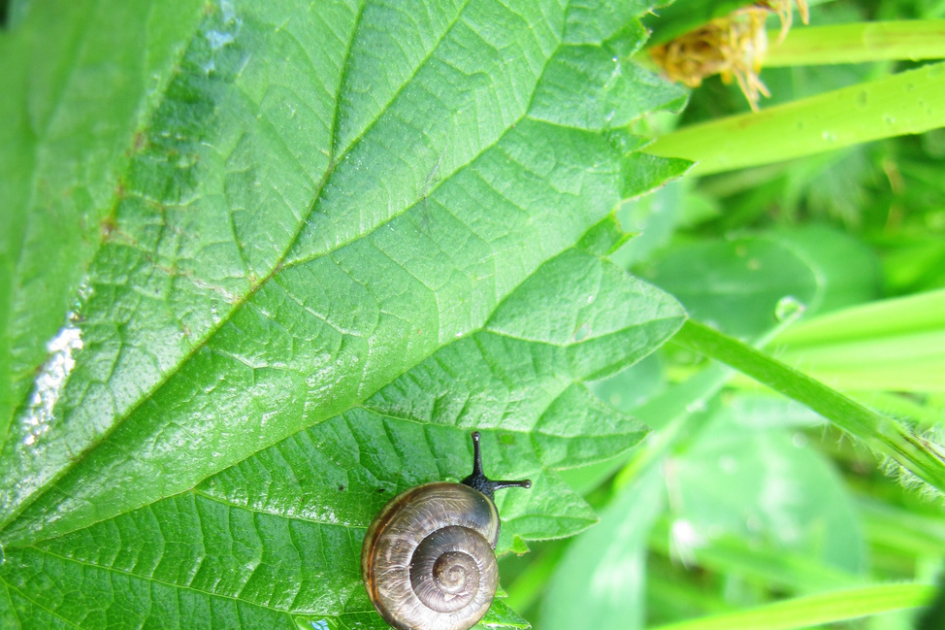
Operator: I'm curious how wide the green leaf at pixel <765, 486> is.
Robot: Approximately 1.2 inches.
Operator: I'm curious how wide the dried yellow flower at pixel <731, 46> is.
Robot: Approximately 0.4 inches.
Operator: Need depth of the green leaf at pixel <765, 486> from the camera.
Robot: Approximately 6.0 inches.
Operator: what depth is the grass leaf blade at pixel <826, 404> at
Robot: Approximately 3.8 inches.
